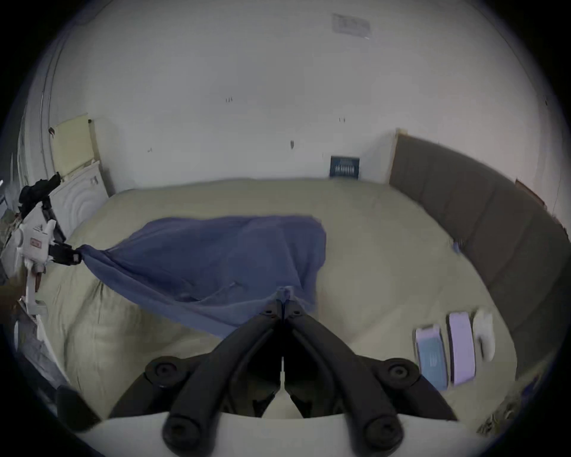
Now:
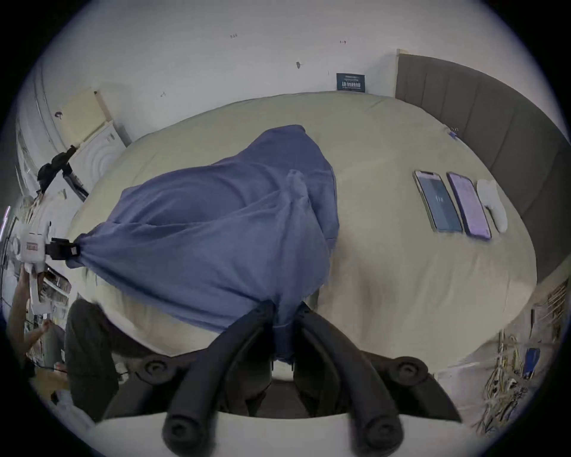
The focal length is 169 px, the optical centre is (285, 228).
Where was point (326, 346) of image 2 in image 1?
on the gripper
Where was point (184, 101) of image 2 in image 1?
[170, 164]
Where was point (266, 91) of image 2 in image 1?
[255, 169]
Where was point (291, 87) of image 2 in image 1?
[282, 168]
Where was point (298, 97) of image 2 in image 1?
[288, 185]
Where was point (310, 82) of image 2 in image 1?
[302, 164]
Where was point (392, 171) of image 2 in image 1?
[393, 343]
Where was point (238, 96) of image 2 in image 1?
[224, 171]
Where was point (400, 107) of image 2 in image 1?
[399, 205]
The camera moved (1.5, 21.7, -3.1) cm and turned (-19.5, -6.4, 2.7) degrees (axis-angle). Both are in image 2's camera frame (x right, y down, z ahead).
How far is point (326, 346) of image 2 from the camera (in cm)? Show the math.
Same point in image 1: it moves with the camera, so can't triangulate
Estimated depth ≈ 5.9 cm
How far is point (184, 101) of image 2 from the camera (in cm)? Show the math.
Same point in image 1: (170, 164)
Lens distortion: too large to triangulate
Estimated depth ≈ 82.8 cm
